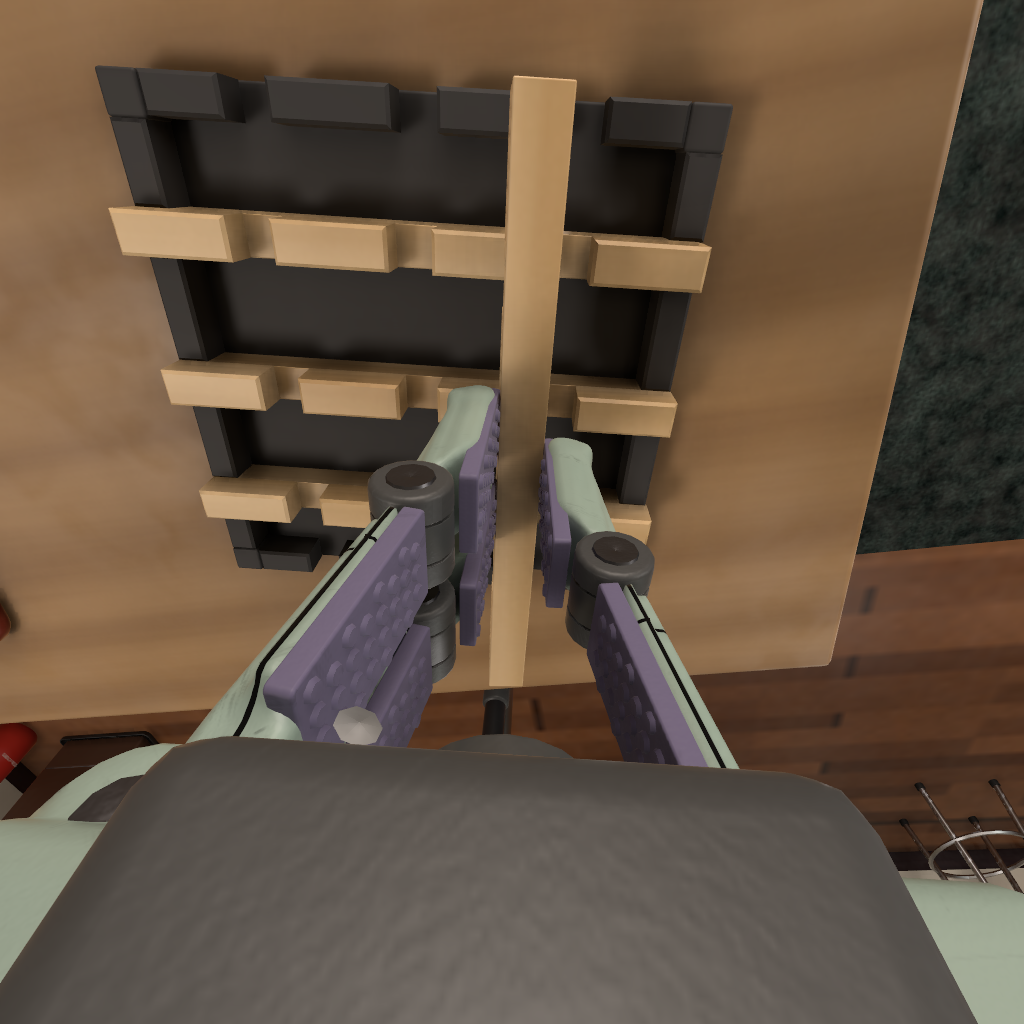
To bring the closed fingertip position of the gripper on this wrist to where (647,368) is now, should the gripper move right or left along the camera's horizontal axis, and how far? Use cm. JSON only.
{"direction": "right", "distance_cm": 4.4}

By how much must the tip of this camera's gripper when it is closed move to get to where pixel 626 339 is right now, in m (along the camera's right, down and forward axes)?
(0.039, -0.056, 0.051)

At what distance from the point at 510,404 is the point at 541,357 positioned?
14mm

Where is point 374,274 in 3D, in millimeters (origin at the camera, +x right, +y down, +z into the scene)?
(-46, -79, 176)

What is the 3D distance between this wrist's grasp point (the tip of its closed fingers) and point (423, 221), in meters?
0.099

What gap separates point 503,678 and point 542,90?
16.4cm

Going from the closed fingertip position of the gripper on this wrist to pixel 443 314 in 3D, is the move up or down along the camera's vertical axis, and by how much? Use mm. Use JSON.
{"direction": "up", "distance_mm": 64}

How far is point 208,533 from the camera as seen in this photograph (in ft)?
0.799

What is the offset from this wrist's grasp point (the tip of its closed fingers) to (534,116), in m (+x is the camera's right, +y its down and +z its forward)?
(0.003, -0.072, -0.032)

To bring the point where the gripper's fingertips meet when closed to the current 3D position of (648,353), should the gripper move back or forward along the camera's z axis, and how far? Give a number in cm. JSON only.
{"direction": "forward", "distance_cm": 4.1}

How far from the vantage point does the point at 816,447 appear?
208 mm

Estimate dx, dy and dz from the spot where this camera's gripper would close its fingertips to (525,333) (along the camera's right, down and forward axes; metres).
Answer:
(0.002, -0.038, -0.010)

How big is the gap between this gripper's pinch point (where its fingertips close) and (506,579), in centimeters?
3.9

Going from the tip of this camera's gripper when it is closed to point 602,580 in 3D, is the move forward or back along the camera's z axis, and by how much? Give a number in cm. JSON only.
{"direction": "back", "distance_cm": 3.9}

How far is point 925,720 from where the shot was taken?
1491mm

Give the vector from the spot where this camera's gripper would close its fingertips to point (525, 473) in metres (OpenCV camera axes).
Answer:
(0.002, -0.007, 0.010)

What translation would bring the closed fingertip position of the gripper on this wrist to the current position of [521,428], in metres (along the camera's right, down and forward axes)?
(0.001, -0.018, 0.003)

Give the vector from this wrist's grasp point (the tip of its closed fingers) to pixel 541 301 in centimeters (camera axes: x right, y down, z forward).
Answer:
(0.5, -4.4, -1.4)

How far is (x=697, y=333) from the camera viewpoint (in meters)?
0.187
